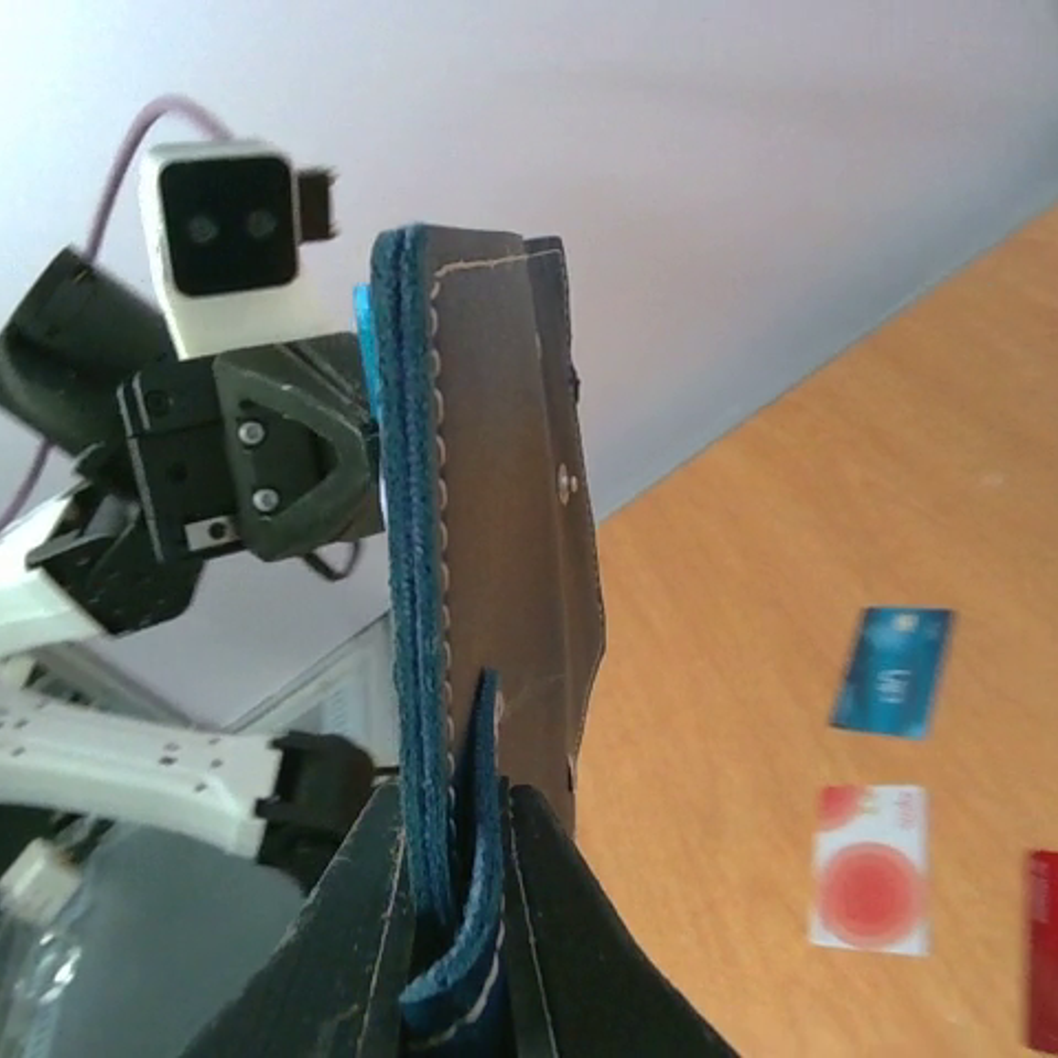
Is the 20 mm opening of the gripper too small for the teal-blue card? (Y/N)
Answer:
Y
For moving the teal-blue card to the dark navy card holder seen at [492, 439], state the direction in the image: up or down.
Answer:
up
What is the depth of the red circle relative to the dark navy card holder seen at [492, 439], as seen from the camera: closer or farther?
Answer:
farther
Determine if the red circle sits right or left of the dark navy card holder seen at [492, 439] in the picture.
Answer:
right
